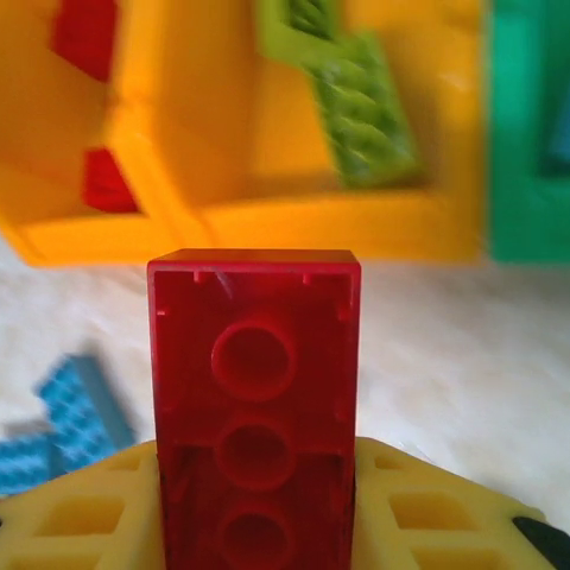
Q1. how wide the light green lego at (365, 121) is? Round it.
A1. Approximately 3 centimeters

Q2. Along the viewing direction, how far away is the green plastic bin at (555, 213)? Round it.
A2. Approximately 14 centimeters

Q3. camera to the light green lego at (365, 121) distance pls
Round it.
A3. Approximately 19 centimeters

